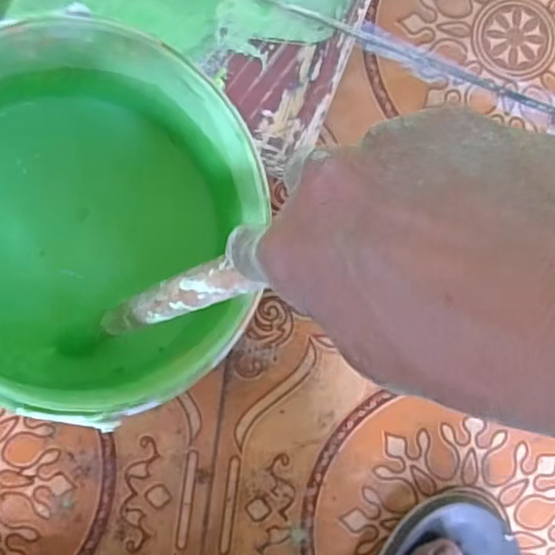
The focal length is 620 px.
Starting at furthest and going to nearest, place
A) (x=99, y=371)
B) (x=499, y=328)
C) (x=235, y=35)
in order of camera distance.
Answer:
(x=235, y=35) > (x=99, y=371) > (x=499, y=328)

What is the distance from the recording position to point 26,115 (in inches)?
14.11

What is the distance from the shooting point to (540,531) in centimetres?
50.1

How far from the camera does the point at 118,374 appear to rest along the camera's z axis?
36.3 cm

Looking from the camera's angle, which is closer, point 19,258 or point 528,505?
point 19,258

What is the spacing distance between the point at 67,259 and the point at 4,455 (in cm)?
19.4

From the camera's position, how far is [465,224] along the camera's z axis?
14.6cm

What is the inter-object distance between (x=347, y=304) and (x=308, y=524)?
37.8cm

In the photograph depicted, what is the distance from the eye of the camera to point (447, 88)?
20.39 inches

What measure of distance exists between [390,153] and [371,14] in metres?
0.405

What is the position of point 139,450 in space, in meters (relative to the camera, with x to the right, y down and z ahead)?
(-0.107, 0.134, 0.475)

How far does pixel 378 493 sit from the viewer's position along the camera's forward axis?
49.2 centimetres

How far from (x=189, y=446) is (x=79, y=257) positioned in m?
0.187

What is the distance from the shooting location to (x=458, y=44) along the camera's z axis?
20.49 inches

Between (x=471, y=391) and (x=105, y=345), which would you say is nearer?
(x=471, y=391)

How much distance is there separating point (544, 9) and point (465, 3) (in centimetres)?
6.6

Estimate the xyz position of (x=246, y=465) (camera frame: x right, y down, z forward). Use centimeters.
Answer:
(-2.5, 14.7, 48.5)

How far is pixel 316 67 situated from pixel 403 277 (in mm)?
355

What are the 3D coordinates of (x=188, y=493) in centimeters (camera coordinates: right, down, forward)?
(-6.9, 16.8, 47.8)

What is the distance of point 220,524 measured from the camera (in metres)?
0.480

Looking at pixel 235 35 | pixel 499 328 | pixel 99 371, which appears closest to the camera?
pixel 499 328

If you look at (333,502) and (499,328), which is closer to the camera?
(499,328)

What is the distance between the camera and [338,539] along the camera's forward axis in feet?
1.598
